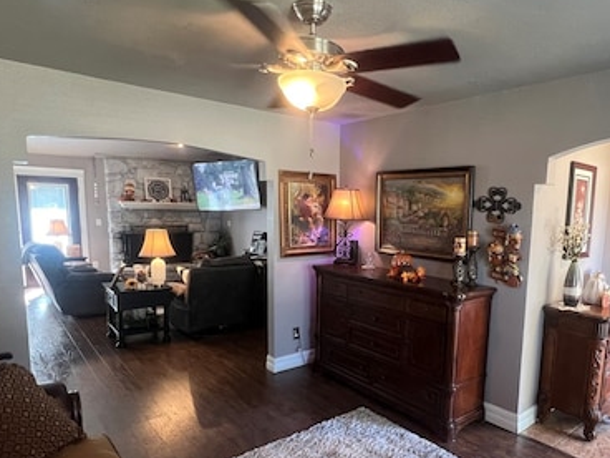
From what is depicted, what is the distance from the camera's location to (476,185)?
318 centimetres

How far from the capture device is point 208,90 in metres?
3.47

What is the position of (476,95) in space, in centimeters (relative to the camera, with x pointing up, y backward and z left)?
(98, -315, -130)

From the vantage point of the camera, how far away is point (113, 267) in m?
8.98

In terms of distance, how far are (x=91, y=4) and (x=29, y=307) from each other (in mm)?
6063

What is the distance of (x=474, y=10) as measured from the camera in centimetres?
187

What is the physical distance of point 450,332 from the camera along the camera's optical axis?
2842 millimetres

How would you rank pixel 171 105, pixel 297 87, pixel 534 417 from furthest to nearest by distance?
pixel 171 105 → pixel 534 417 → pixel 297 87

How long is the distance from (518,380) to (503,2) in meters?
2.42

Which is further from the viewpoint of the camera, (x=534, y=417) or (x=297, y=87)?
(x=534, y=417)

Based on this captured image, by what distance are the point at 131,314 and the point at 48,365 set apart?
112cm

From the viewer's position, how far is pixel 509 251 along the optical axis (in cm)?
288

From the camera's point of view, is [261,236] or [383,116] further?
[261,236]

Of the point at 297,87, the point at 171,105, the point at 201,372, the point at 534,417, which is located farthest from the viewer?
the point at 201,372

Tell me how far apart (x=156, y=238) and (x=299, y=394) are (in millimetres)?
3058

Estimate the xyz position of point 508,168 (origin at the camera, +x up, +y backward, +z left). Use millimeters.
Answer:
(429, -2970, -1480)

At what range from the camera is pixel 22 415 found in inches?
74.4

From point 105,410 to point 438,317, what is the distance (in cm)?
268

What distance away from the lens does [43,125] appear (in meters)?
3.20

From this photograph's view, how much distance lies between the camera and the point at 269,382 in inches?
156

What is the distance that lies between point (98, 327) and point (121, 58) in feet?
13.6

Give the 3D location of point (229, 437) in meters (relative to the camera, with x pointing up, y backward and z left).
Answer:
(-1.47, -3.02, 0.50)

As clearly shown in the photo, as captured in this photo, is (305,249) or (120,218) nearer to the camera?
(305,249)
